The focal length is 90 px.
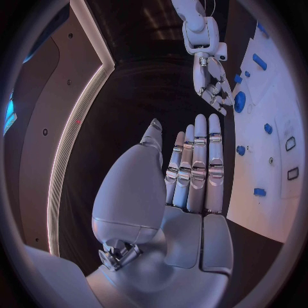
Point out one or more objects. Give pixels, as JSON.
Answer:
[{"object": "gear", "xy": [239, 100]}]

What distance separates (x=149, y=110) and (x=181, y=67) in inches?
24.65

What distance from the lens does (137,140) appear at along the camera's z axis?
65.1cm

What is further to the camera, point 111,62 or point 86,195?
point 111,62

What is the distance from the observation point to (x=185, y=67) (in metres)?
0.790

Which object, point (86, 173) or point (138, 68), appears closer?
point (86, 173)

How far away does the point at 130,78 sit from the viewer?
3.073 feet

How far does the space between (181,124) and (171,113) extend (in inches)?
4.21

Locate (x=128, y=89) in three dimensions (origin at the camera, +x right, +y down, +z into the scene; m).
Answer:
(-0.317, -0.596, 0.872)

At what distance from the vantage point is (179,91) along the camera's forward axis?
0.692 meters

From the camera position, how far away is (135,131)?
67.5 centimetres

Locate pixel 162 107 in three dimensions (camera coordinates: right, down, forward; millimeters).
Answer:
(59, -313, 681)

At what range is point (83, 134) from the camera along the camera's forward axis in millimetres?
865

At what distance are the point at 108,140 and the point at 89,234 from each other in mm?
735

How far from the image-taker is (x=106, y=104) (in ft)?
2.965

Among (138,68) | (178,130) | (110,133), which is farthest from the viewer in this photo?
(138,68)

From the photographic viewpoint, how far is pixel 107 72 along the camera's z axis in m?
1.111

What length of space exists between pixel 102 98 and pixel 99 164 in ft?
2.580
